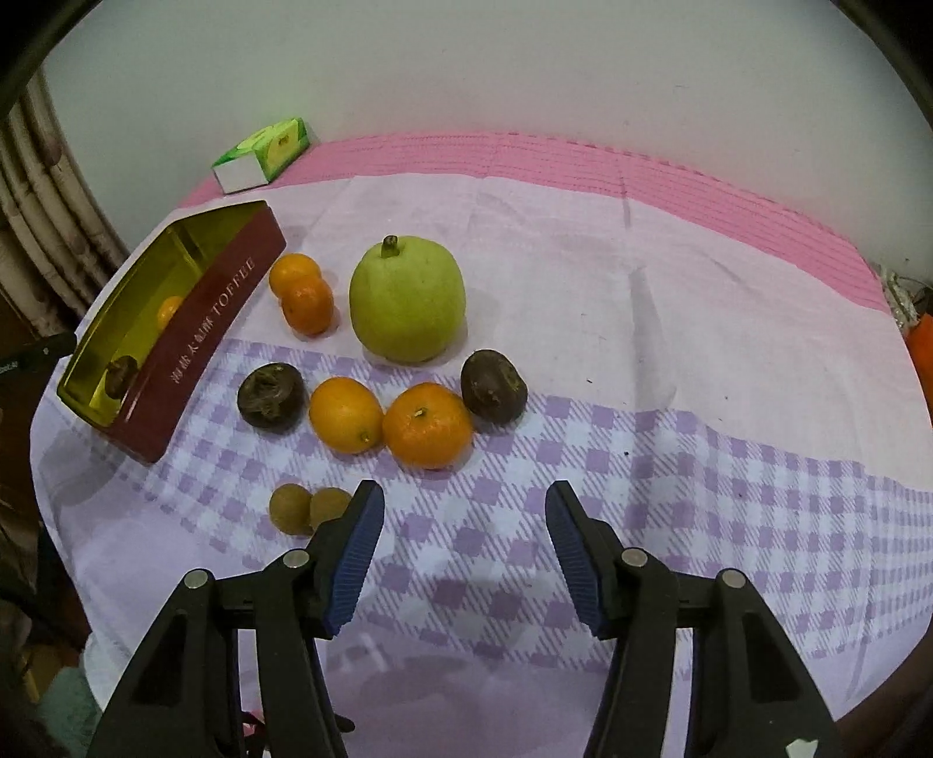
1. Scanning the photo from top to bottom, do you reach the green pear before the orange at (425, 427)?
Yes.
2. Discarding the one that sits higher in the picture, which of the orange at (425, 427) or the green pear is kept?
The orange.
